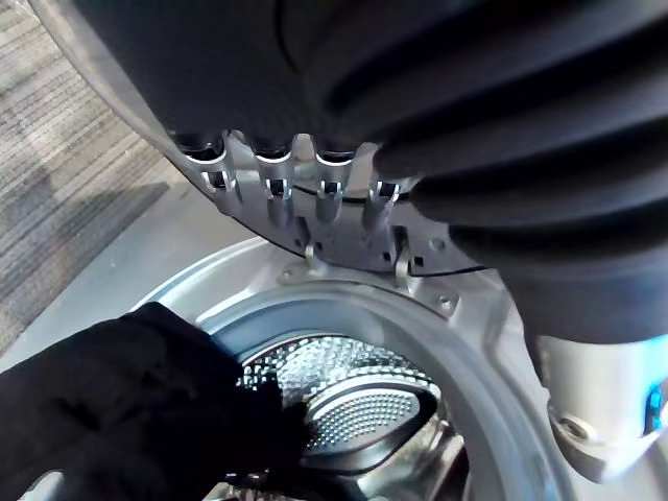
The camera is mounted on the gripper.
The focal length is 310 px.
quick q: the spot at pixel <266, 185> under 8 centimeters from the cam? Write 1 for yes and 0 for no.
0
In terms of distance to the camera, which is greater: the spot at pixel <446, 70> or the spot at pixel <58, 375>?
the spot at pixel <58, 375>
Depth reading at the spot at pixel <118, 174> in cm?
about 50.4 centimeters
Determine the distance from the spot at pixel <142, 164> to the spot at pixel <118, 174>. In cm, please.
about 4.1 centimeters
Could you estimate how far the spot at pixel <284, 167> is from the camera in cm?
about 14.7 centimeters
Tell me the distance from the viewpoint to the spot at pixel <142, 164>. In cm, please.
about 52.8 centimeters
